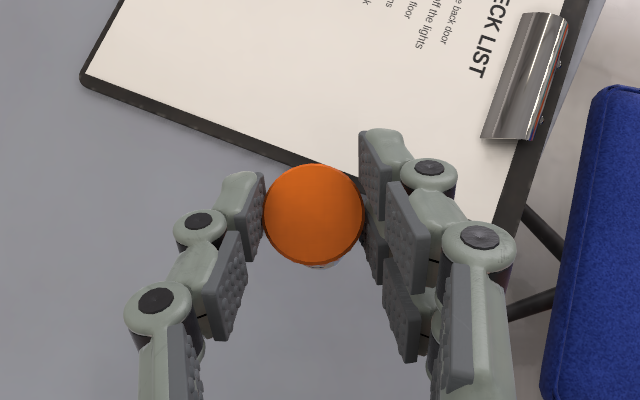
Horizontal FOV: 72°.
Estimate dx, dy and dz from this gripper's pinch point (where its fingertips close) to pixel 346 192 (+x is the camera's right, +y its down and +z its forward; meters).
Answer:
(0.011, -0.004, -0.002)

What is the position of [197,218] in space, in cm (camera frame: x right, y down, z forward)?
(-3.5, 0.5, 12.4)

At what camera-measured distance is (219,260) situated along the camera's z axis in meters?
0.111

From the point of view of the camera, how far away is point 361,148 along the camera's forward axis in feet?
0.448

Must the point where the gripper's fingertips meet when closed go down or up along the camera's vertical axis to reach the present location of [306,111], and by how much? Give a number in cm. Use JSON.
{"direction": "up", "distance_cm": 6.2}

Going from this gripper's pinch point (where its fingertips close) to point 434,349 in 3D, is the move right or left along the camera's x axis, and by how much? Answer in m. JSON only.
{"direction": "right", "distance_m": 0.030}

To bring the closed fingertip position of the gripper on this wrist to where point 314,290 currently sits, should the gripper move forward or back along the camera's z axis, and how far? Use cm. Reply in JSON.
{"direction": "forward", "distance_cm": 13.5}

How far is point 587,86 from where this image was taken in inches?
43.92

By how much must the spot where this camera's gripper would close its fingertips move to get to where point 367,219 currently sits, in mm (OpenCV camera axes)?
(18, 5, -1)

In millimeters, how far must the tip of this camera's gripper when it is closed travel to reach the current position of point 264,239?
149

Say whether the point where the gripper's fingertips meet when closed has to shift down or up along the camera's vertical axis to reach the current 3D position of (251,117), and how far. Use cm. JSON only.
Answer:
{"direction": "up", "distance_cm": 5.8}

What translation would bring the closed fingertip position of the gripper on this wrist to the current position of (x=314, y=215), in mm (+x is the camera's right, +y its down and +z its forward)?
(1, 4, -3)

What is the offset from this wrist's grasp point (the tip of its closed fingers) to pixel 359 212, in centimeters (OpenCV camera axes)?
(1.5, 0.3, -0.3)

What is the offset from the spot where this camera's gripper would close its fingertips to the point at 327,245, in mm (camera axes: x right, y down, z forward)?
(5, 13, -5)

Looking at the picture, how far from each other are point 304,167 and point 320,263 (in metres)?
0.032

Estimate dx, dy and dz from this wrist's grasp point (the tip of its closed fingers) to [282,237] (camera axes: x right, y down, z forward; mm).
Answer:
(-10, 11, -4)

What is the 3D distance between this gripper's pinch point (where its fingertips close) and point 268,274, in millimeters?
149

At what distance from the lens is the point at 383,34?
12.28 inches

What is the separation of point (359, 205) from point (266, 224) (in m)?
0.031

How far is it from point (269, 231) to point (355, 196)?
30 millimetres
